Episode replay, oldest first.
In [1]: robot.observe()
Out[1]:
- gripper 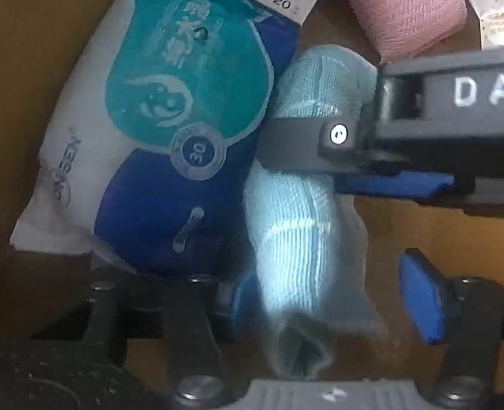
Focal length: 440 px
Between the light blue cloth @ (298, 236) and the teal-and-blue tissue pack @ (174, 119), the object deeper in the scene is the teal-and-blue tissue pack.
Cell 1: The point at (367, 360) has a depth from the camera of 19.5 centimeters.
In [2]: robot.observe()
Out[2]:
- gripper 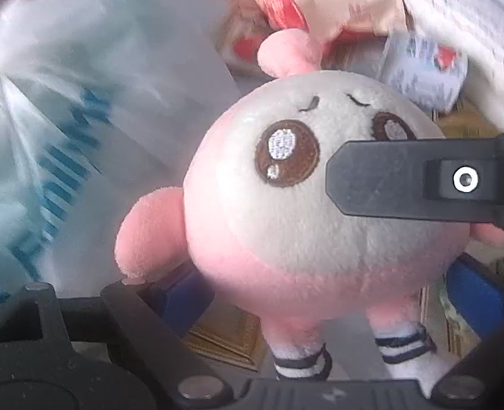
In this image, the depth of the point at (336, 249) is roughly 10.6 centimeters.
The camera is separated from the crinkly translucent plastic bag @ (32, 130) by 17.6 centimeters.
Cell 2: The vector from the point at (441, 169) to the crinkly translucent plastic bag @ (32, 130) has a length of 16.7 centimeters.
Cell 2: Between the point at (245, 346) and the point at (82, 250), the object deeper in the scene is the point at (245, 346).
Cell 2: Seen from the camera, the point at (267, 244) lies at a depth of 10.8 centimeters.
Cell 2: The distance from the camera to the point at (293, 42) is 17.0 centimeters.
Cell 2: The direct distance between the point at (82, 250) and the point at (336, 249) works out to 11.2 centimeters.
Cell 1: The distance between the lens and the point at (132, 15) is 15.2 centimeters.
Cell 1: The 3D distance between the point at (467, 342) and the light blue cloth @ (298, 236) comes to 6.5 centimeters.
